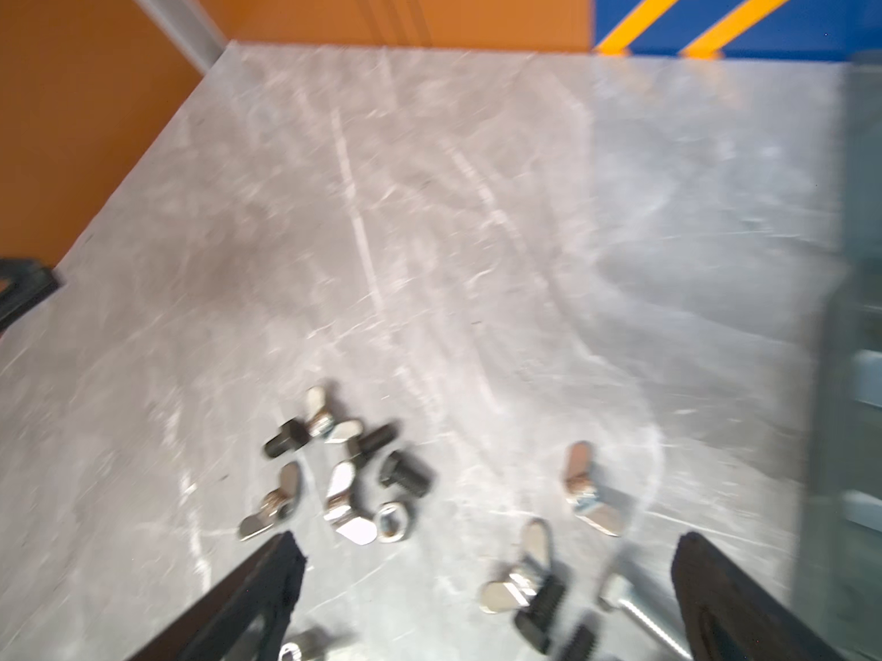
Q: Advance the TCP 3 centimeters along its approach direction: would it remain short of the black screw @ column 534, row 618? Write 1 for yes and 0 for no.
A: 1
Q: how far should the hand go to the side and up or down to be in front of the black screw @ column 534, row 618
Answer in centimeters.
A: 2.9 right, then 14.4 down
